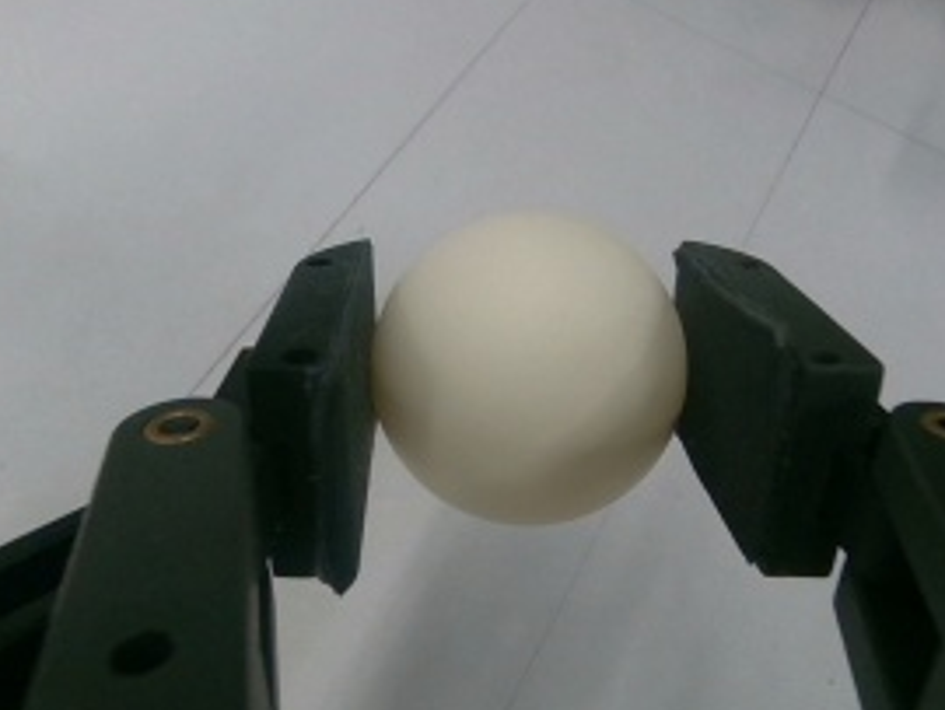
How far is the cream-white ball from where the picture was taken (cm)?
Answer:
9.3 cm
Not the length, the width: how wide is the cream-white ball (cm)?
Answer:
4.3 cm
